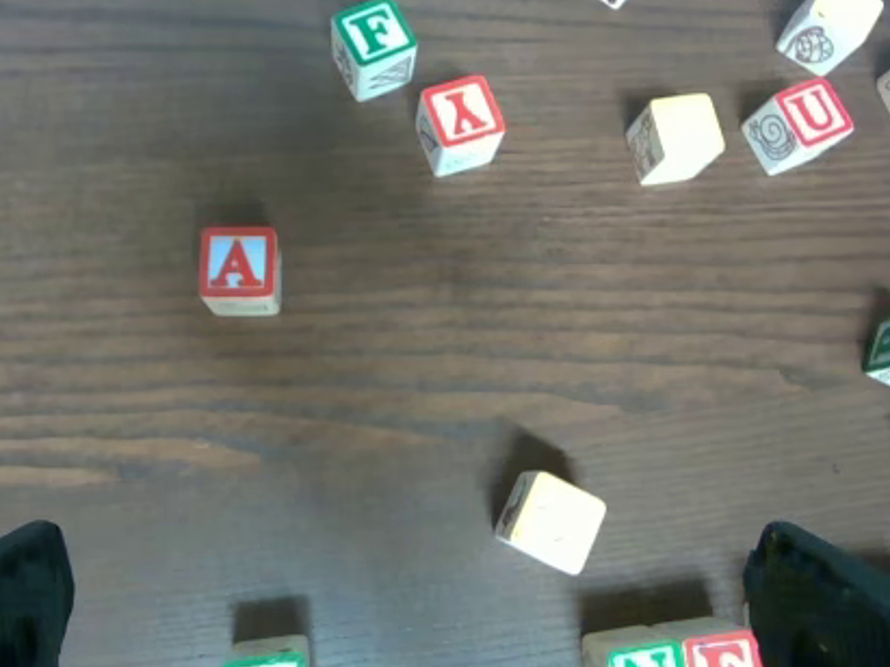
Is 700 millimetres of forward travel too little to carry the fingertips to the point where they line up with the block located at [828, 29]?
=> Nope
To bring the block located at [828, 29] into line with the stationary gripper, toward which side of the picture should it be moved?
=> left
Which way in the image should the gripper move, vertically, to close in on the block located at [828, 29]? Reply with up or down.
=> up
